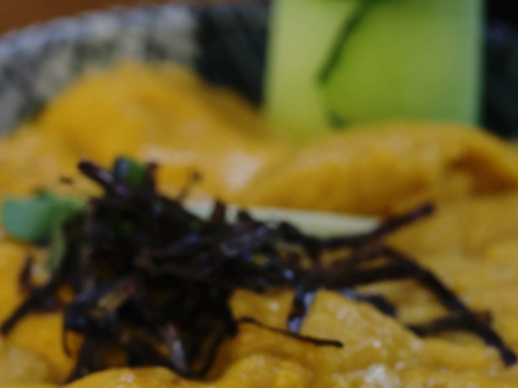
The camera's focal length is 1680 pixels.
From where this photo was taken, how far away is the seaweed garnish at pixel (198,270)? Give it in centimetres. Its depth is about 18.0 centimetres.
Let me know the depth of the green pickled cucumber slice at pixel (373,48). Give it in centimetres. The depth is 21.8 centimetres.
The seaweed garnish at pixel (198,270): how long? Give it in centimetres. I'd say 5.1 centimetres.
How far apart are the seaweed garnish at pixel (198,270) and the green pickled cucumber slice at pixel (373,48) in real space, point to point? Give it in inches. That's roughly 2.1 inches.
